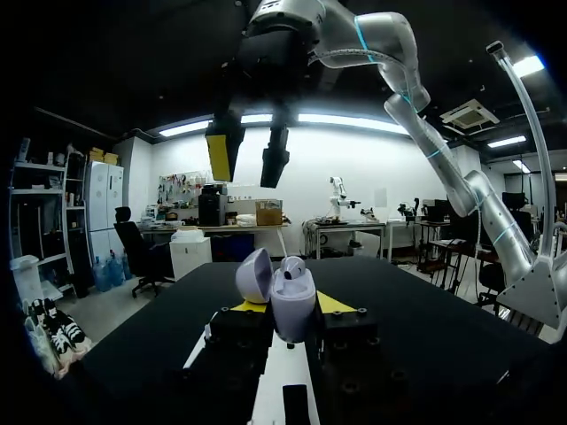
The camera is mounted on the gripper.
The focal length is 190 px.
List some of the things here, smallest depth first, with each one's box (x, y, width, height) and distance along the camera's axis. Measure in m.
1. white wireless earbud: [280, 256, 26, 24], 0.106 m
2. white cabinet: [169, 237, 43, 44], 1.895 m
3. white desk: [305, 220, 81, 39], 2.346 m
4. white desk: [140, 224, 148, 32], 2.476 m
5. cardboard box: [256, 199, 27, 27], 2.481 m
6. black coffee machine: [198, 183, 29, 44], 2.508 m
7. white desk: [386, 219, 24, 43], 2.619 m

